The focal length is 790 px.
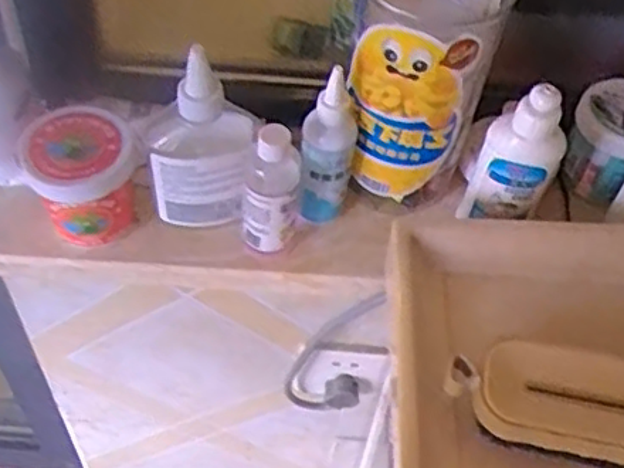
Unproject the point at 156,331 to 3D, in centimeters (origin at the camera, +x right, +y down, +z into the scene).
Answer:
(-14.0, 8.7, 70.6)

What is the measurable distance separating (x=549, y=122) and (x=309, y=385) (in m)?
0.338

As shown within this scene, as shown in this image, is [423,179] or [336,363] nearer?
[423,179]

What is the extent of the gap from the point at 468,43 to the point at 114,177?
26.4 cm

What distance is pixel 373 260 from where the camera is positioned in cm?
61.7

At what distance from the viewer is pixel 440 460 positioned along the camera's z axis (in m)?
0.452

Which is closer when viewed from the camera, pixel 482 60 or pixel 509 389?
pixel 509 389

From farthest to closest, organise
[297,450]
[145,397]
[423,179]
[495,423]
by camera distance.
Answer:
[297,450] → [145,397] → [423,179] → [495,423]

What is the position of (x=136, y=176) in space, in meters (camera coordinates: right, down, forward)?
(-0.131, -0.043, 0.586)

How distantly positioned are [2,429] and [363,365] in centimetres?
81.6

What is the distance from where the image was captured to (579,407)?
0.449m

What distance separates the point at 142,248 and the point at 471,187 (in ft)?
0.852

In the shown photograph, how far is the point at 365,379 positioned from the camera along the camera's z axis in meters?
0.732

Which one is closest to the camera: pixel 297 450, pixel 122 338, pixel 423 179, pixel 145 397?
pixel 423 179

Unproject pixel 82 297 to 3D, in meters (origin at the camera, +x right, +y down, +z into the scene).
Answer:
(-0.193, 0.053, 0.658)

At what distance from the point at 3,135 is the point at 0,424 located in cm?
76.3

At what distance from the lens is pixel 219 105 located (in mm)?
537

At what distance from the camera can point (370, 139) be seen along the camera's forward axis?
575 mm

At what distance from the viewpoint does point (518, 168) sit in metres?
0.562

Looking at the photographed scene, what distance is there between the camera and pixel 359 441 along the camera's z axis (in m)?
0.856

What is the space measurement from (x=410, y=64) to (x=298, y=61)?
0.798ft

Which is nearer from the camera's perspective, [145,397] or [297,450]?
[145,397]

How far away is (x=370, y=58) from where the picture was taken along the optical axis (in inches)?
21.09
